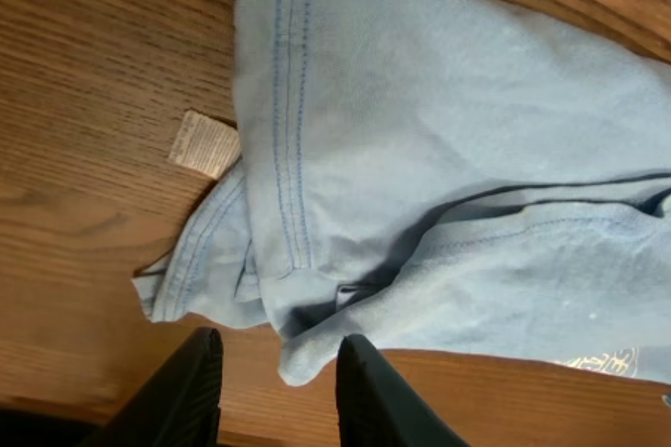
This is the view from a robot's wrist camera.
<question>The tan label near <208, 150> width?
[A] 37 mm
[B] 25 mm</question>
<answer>B</answer>
